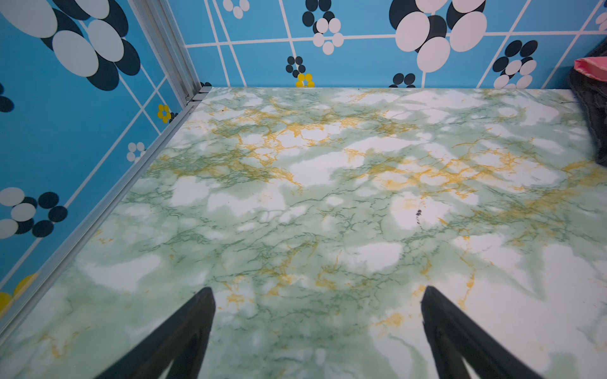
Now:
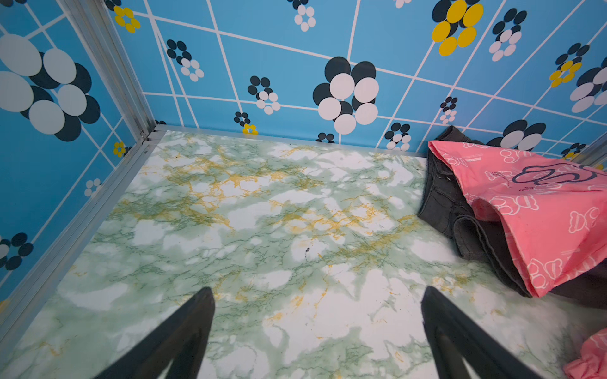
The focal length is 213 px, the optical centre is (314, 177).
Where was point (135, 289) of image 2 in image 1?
[170, 263]
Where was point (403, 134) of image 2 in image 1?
[524, 59]
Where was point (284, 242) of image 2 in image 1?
[377, 201]
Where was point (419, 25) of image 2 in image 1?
out of view
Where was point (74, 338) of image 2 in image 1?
[85, 330]
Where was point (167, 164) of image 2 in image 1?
[212, 118]
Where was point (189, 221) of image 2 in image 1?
[240, 176]
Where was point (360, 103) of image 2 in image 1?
[460, 15]
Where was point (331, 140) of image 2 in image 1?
[411, 84]
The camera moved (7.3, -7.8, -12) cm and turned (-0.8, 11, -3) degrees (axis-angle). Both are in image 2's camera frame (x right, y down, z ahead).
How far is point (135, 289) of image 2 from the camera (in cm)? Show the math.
Match in image 1: (170, 263)
Lens distortion: small, but non-square pixels can throw off triangulation
Depth by eye ≈ 28.2 cm
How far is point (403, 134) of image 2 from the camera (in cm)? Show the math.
Match in image 1: (524, 59)
Lens distortion: small, but non-square pixels can throw off triangulation
Depth by eye ≈ 56.6 cm
